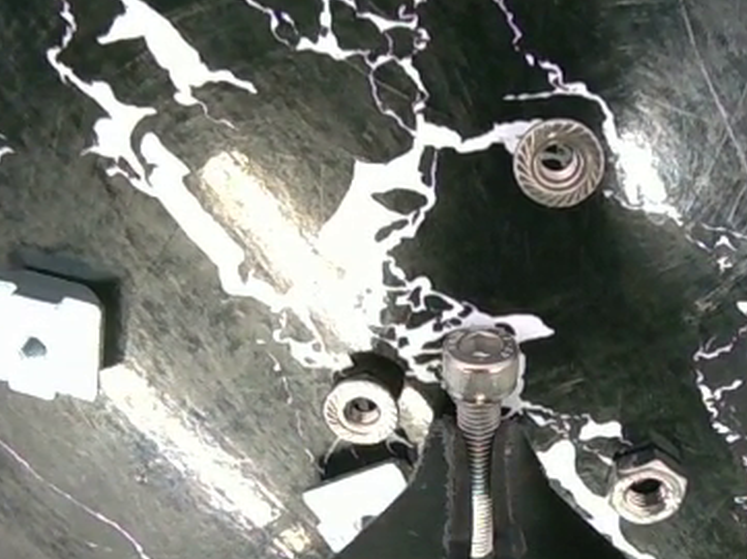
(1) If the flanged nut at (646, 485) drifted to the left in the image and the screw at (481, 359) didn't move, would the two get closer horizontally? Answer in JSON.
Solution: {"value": "yes"}
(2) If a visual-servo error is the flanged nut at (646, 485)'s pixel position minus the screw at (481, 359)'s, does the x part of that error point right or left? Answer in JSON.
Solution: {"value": "right"}
